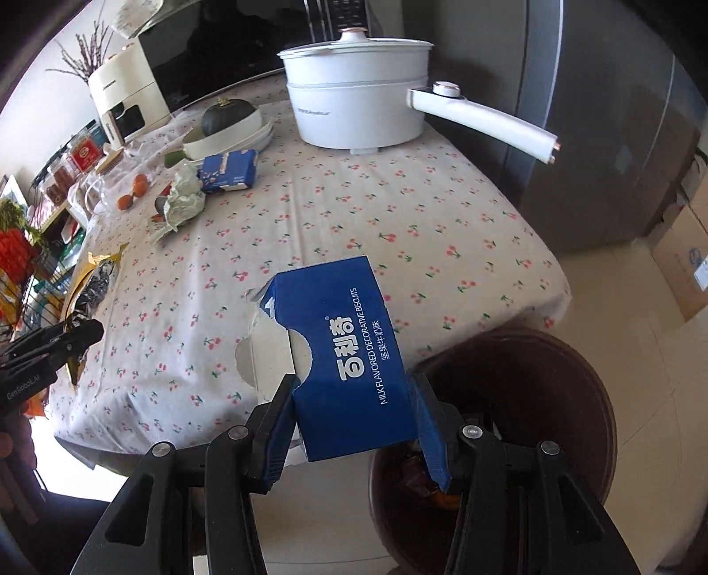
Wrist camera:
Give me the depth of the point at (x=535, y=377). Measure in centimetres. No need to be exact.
roughly 26 cm
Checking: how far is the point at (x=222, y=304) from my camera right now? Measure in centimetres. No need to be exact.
roughly 24 cm
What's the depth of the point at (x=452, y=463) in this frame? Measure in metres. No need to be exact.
roughly 0.06 m
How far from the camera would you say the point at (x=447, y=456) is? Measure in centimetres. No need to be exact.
roughly 7 cm
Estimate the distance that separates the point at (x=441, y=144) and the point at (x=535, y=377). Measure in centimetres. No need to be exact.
roughly 37 cm
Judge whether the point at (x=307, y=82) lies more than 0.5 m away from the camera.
no
